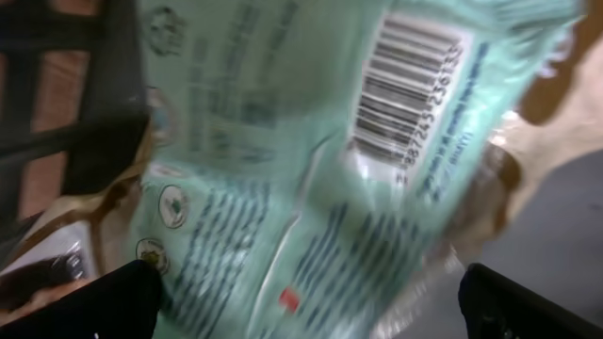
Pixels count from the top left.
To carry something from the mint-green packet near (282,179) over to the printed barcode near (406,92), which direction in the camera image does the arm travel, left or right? right
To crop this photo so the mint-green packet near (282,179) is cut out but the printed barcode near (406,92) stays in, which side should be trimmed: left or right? left
